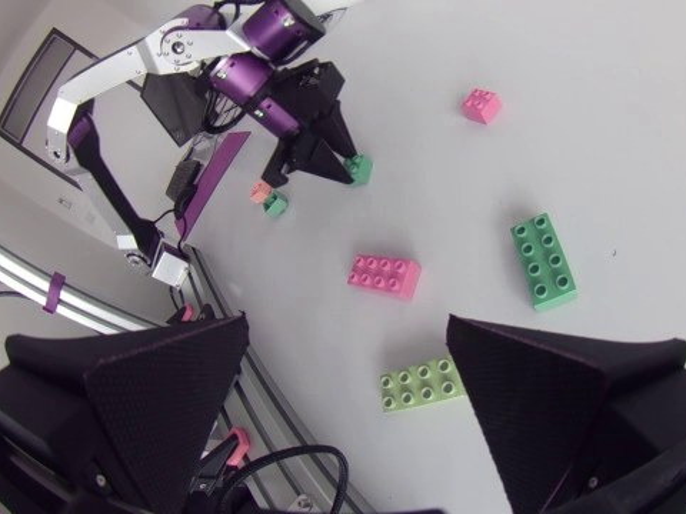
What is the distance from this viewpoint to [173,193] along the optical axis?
116.3 cm

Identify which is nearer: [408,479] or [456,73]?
[408,479]

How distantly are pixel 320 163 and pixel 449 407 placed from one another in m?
0.25

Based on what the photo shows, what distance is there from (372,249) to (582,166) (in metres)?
0.21

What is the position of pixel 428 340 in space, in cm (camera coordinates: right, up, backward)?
(6.7, -6.7, -24.6)

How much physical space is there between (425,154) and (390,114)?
112mm

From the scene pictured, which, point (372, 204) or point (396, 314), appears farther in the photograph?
point (372, 204)

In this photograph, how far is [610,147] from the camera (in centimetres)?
18.8

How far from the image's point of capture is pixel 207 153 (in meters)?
1.08

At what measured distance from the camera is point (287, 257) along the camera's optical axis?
424 millimetres

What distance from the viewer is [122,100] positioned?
2061 millimetres

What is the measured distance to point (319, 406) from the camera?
0.29 metres

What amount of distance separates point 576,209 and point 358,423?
24.8cm

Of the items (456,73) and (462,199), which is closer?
(462,199)

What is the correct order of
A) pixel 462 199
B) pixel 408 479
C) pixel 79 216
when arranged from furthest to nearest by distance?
pixel 79 216 > pixel 462 199 > pixel 408 479

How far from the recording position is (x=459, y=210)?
275 millimetres

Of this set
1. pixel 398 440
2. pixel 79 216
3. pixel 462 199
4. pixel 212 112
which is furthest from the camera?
pixel 79 216

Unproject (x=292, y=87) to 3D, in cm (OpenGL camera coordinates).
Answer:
(-4.8, 15.5, -26.9)

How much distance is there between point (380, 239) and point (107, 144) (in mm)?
2867

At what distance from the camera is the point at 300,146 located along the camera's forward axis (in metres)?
0.30

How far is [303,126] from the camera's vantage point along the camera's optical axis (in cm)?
30.6

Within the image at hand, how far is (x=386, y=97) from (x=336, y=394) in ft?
1.30

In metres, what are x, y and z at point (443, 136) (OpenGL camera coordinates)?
(0.109, 0.130, -0.325)
